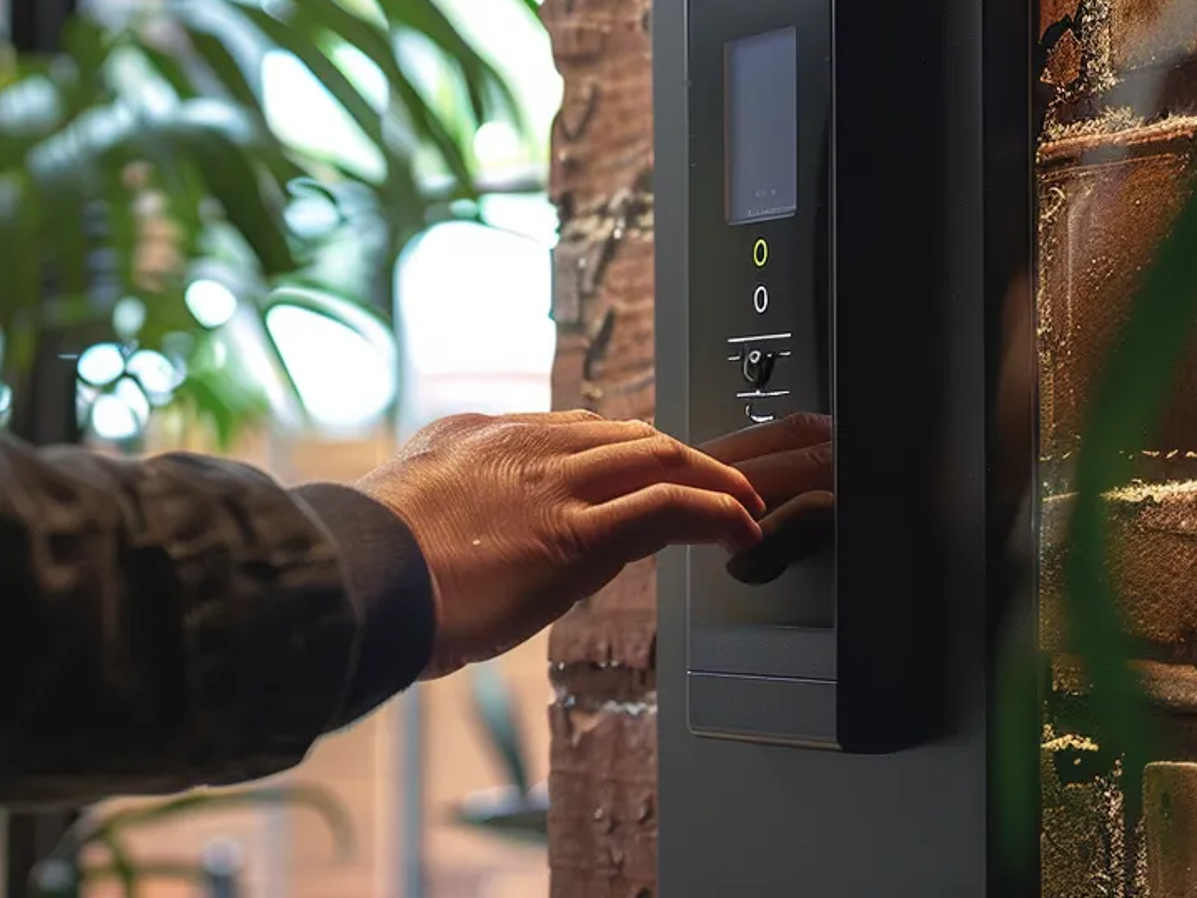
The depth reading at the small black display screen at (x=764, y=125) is 4.6 ft.
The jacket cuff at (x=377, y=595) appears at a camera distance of 4.1 ft.
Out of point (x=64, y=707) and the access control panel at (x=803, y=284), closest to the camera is point (x=64, y=707).
